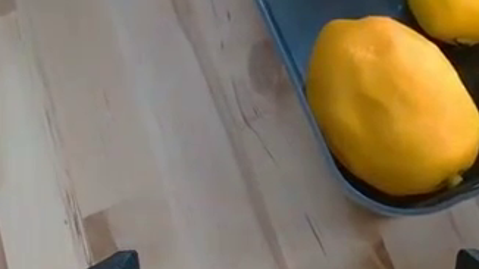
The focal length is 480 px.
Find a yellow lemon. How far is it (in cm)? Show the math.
Position in the image: (394, 109)
Edges: (343, 20), (436, 188)
Size in the image = √((436 − 343)² + (188 − 20)²) = 192 px
Actual size ≈ 7.3 cm
Depth = focal length × actual size ÷ size in the image = 480 × 7.3 ÷ 192 = 18.2 cm
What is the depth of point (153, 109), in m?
0.240
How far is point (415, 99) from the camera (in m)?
0.166
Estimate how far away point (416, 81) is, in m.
0.167
